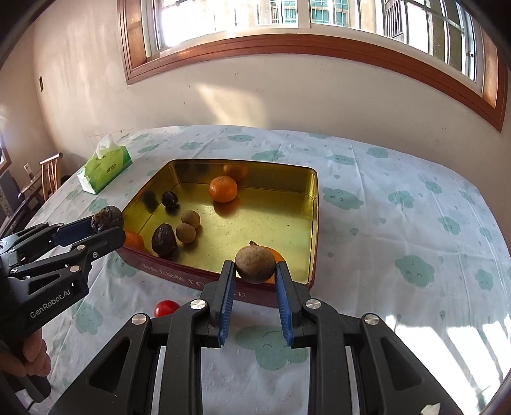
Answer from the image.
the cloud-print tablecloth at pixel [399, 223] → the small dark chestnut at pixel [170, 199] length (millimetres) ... 347
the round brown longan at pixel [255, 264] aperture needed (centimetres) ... 2.4
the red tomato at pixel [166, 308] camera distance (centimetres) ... 15.2
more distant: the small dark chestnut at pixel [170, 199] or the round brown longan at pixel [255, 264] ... small dark chestnut
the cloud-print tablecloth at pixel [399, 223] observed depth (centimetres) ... 23.4
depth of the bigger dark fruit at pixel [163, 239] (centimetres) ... 21.2
